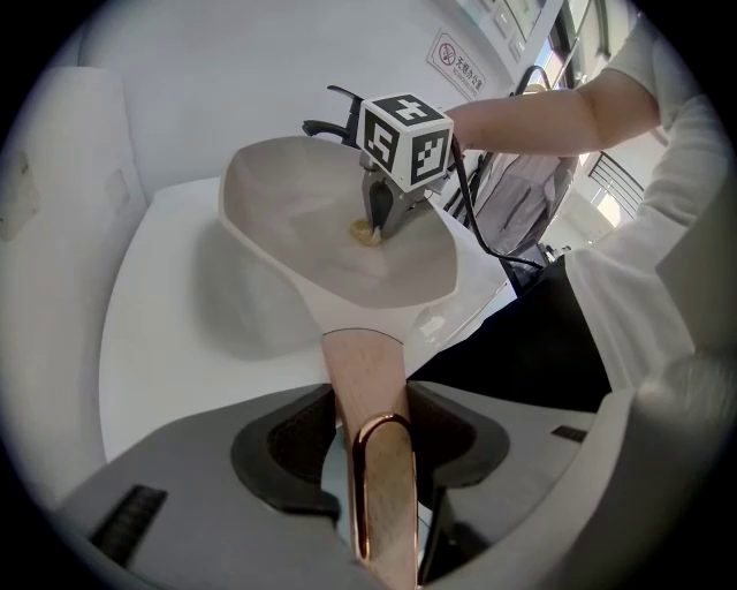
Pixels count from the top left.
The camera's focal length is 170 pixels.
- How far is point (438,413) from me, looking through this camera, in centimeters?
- 6.2 cm
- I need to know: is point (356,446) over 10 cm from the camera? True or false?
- false
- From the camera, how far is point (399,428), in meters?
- 0.074 m
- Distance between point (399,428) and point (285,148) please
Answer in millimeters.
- 346 mm
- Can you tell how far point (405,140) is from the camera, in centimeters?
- 11.4 cm
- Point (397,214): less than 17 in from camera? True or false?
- true
